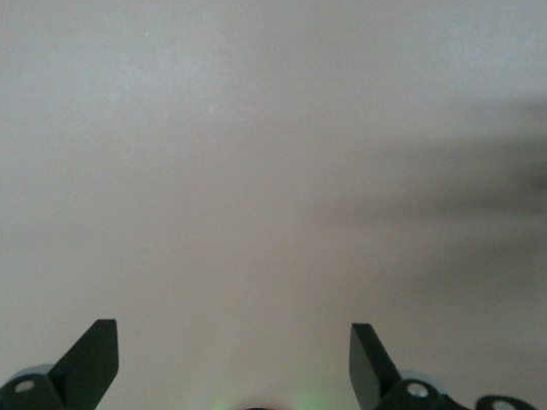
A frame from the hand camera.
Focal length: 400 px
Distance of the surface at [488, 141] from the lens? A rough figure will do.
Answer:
577 millimeters from the camera.
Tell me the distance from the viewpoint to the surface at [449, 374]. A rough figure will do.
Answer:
Maybe 672 millimeters.
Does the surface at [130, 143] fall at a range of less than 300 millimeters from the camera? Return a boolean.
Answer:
false
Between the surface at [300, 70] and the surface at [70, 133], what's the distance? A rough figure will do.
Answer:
Just about 359 millimeters.
